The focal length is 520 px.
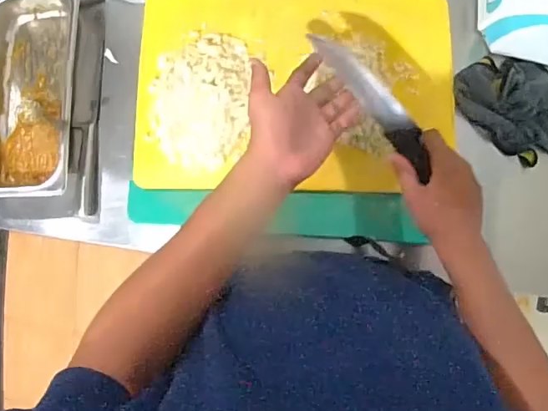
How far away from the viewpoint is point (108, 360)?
1.318 ft

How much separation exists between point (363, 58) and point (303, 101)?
170mm

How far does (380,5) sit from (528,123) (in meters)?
0.274

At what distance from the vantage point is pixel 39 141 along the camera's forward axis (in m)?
0.720

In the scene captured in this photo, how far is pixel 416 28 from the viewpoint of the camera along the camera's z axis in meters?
0.680

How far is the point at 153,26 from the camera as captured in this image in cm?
70.4

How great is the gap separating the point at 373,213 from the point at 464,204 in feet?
0.558

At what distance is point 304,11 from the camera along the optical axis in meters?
0.695

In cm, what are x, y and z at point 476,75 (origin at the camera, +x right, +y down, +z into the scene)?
(28.9, -18.8, 68.0)

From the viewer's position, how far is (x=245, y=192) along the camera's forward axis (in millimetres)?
479

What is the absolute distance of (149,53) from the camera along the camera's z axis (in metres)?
0.703

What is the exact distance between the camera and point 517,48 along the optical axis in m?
0.668

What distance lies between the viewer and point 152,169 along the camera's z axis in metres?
0.703

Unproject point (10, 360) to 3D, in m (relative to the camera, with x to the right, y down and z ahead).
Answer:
(-0.901, 0.522, 1.533)

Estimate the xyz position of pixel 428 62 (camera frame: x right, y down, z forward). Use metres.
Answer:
(0.215, -0.201, 0.678)
